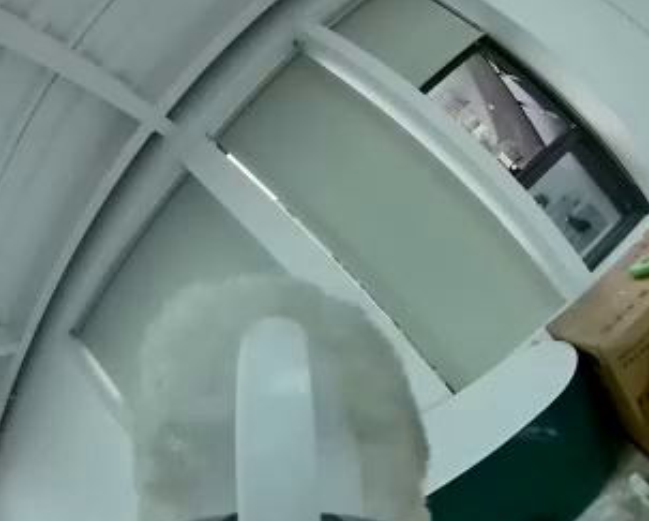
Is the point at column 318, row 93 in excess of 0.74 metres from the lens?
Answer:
Yes.
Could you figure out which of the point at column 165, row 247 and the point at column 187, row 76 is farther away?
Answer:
point at column 165, row 247
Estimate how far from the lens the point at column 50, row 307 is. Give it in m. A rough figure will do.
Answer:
1.8
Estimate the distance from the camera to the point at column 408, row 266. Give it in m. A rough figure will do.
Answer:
1.6
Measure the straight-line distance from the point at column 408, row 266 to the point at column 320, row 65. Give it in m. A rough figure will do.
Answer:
1.2
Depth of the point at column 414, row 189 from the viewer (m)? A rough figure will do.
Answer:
1.7
